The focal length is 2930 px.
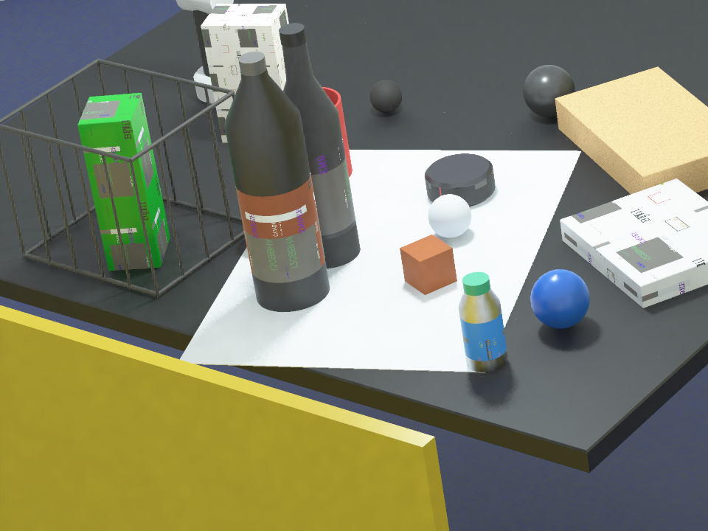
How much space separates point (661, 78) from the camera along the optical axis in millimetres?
3712

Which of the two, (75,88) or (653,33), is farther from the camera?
(653,33)

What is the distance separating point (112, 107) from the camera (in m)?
3.499

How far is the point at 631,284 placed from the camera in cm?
332.7

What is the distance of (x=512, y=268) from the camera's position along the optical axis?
3438 mm

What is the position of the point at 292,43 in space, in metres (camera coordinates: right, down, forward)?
(-0.071, -0.256, 3.378)

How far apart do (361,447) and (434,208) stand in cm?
67.4

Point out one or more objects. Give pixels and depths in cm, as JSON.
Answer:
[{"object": "bottle", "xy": [481, 324], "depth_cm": 321.6}, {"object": "can", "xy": [461, 178], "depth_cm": 357.6}]

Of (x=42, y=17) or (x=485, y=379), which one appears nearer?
(x=485, y=379)

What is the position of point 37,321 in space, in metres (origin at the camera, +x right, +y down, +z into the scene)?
(-0.339, 0.061, 3.140)

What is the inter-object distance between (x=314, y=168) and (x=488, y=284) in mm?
324

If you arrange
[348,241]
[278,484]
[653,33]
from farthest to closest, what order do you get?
[653,33], [348,241], [278,484]

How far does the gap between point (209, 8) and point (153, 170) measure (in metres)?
0.377

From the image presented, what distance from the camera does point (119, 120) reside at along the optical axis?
3.465 metres

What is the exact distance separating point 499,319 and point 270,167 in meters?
0.325

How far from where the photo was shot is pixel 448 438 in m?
4.339

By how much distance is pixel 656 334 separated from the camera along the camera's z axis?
3267 mm

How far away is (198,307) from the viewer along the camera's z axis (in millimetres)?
3465
